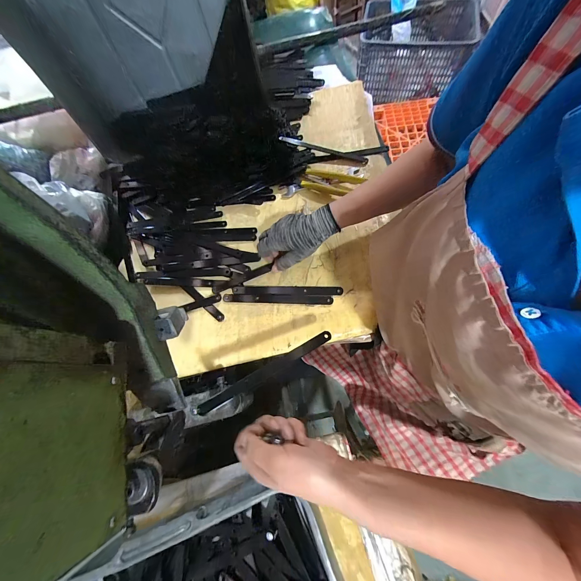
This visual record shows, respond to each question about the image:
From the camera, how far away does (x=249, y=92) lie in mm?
599

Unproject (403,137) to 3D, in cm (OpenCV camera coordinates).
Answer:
(68.2, -92.3, 153.2)

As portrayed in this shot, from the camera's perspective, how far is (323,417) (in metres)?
1.046

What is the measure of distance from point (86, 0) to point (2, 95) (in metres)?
0.319

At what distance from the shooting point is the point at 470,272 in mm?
179

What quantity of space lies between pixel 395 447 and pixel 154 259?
613mm

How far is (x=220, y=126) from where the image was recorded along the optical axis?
56.3 cm

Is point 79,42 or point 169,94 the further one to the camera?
point 169,94

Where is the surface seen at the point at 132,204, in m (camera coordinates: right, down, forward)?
(-0.368, -0.200, 0.591)

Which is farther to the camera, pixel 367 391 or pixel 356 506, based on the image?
pixel 367 391

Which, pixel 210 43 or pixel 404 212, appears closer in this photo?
pixel 404 212

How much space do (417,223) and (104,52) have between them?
725mm

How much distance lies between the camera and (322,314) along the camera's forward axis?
0.446m

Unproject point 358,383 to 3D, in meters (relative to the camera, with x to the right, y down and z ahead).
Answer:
(0.163, 0.225, 0.612)

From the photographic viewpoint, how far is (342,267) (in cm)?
46.7

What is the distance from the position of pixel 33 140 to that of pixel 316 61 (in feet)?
2.414

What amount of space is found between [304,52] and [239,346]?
2.656 feet

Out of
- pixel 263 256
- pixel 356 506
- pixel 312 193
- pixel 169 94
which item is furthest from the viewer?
pixel 169 94

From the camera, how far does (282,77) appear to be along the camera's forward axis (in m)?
0.654

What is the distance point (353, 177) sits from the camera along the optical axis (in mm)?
528

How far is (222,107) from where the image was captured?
580 mm

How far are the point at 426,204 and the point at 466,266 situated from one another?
0.075m

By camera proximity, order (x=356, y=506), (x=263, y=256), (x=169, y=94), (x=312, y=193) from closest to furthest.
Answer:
(x=356, y=506), (x=263, y=256), (x=312, y=193), (x=169, y=94)
